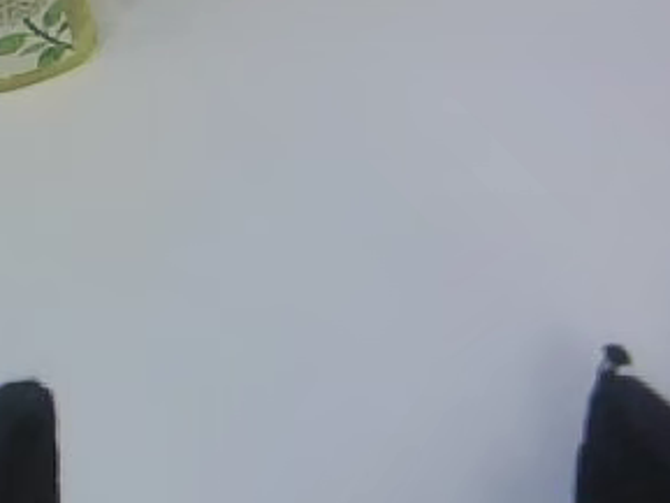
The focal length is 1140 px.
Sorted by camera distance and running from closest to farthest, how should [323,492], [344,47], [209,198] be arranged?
[323,492]
[209,198]
[344,47]

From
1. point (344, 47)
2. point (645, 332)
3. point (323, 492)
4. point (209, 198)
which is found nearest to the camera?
point (323, 492)

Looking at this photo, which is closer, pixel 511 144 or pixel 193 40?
pixel 511 144

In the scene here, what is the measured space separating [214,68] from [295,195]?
0.076 meters

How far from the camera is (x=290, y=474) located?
0.375 meters

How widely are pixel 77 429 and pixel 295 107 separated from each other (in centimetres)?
15.6

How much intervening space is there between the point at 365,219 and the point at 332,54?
0.086 meters

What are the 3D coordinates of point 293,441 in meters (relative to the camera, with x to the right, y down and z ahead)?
(-0.014, 0.062, 0.380)

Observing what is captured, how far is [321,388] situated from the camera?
0.391 meters

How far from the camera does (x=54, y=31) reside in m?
0.454

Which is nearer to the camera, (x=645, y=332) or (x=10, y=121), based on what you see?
(x=645, y=332)

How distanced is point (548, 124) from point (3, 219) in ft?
0.706

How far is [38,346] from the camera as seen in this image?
40.2cm

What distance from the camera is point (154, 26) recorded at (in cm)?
48.8

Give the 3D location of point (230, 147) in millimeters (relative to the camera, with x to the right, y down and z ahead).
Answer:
(-41, -41, 450)

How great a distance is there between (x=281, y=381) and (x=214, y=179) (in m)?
0.091

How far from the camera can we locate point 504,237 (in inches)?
16.63

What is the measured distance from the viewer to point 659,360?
393mm

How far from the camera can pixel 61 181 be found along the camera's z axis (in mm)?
443

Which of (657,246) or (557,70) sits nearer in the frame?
(657,246)

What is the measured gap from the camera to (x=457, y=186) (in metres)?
0.436

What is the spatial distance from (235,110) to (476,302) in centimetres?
12.9

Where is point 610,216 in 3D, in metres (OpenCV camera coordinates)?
(0.102, -0.013, 0.426)
